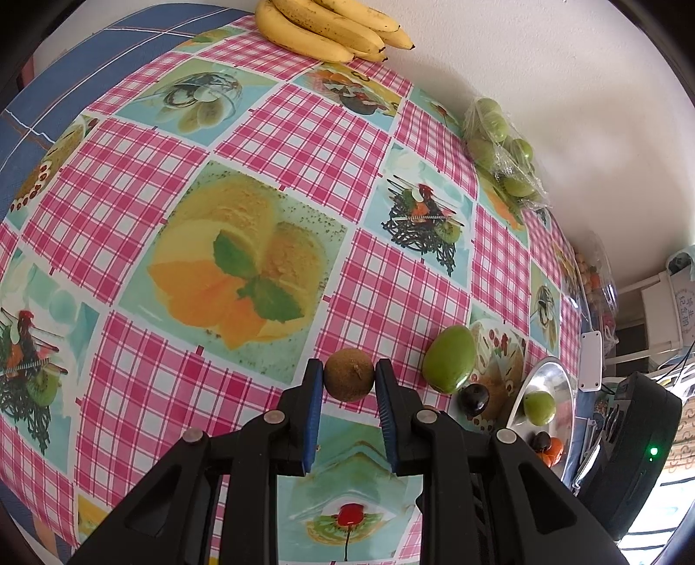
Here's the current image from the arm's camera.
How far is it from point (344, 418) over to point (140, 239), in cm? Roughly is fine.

approx 17 centimeters

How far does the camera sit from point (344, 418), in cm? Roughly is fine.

16 centimeters or so.

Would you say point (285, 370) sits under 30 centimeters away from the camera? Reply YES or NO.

YES

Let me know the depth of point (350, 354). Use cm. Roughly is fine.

Maybe 12 centimeters.

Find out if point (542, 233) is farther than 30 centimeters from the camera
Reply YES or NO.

YES

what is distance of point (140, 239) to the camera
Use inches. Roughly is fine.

5 inches, roughly.

